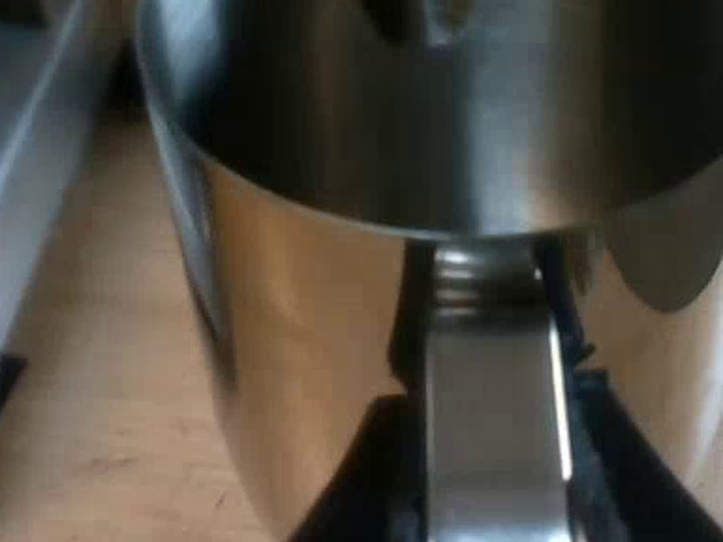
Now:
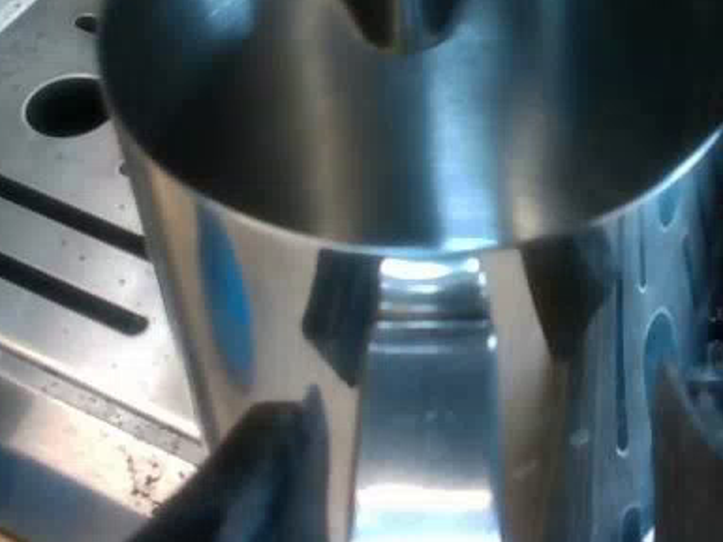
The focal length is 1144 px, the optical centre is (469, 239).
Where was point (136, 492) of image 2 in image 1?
out of view
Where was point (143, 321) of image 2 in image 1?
out of view
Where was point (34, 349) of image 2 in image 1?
out of view
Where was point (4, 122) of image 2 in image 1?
out of view
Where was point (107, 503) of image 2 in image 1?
out of view
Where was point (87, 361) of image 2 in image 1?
out of view
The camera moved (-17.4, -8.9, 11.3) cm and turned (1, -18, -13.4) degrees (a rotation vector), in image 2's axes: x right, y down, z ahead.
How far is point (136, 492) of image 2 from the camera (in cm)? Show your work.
In image 1: out of view, so can't triangulate
Depth: about 19.5 cm
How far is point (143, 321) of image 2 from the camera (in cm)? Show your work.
In image 1: out of view, so can't triangulate
Depth: about 21.4 cm
